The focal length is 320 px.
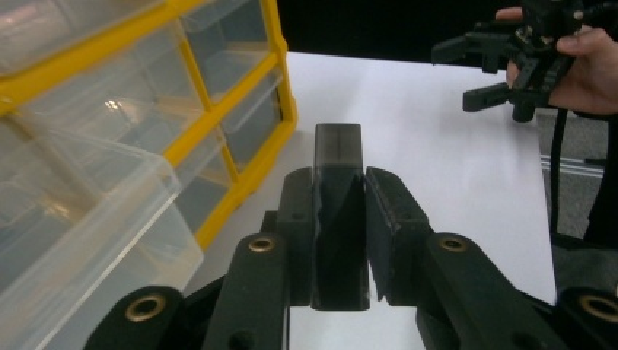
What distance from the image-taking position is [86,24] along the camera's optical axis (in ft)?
0.565

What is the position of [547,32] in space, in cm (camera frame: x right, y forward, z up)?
(23.6, 31.0, 14.1)

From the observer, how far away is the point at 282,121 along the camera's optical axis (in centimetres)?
42.7

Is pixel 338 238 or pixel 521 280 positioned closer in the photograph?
pixel 338 238

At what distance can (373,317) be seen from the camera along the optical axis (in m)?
0.268

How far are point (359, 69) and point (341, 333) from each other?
17.10 inches

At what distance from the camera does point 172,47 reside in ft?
0.727

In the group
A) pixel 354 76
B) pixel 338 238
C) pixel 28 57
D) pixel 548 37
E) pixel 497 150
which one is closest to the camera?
pixel 338 238

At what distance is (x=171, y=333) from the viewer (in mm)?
55

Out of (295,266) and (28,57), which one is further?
(28,57)

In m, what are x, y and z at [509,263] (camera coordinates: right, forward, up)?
(0.185, 0.290, -0.081)

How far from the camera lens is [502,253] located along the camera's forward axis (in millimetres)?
298

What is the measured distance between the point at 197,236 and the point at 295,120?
8.03 inches

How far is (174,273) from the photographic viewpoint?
0.167 m

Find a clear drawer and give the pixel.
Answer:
(80, 219)

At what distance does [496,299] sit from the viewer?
54 mm

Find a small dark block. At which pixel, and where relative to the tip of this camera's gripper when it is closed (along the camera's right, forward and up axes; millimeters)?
[337, 212], offset (-2, -24, -3)

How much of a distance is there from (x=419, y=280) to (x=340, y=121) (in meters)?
0.397

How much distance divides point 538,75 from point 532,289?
0.203 meters
